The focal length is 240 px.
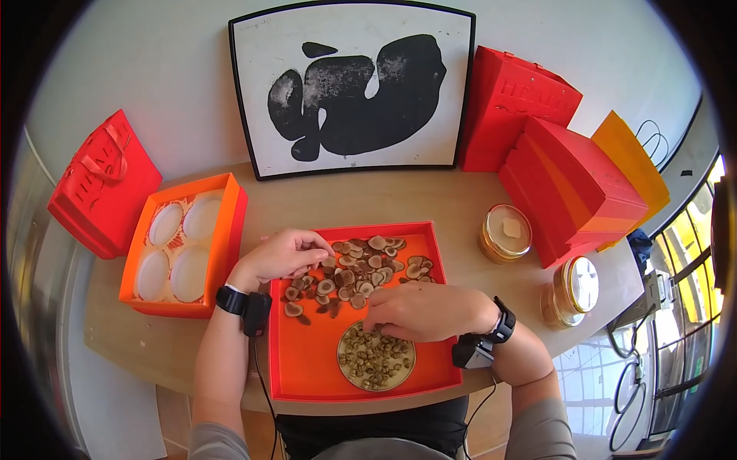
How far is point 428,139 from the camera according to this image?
502 mm

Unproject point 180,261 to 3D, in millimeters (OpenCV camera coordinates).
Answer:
(-384, 53, 364)

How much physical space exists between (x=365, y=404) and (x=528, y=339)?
249 mm

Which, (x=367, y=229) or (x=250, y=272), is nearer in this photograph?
(x=250, y=272)

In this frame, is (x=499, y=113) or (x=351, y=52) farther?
(x=499, y=113)

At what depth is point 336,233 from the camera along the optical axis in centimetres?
44.7

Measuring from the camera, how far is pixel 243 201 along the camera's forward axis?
1.602ft

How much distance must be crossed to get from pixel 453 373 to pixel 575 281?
0.291 meters

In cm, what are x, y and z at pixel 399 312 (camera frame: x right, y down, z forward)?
(3.2, 8.3, 24.6)

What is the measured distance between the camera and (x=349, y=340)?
1.057ft

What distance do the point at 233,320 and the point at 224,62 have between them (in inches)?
19.10

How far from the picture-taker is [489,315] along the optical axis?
22.9 centimetres

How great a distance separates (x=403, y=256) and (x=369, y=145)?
10.01 inches

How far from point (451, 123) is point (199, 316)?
63.2 cm

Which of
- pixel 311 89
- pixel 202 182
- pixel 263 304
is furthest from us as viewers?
pixel 202 182

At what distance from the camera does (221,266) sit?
36.5cm

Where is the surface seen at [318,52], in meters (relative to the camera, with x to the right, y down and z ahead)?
(-0.097, -0.346, 0.339)

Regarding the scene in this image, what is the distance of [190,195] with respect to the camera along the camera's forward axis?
0.451 meters

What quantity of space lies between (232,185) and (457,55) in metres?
0.546

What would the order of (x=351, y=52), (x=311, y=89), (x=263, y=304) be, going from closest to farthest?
(x=263, y=304) < (x=351, y=52) < (x=311, y=89)

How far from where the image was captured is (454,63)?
0.372 meters

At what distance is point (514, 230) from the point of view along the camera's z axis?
41.3cm

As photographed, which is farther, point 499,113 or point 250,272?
point 499,113
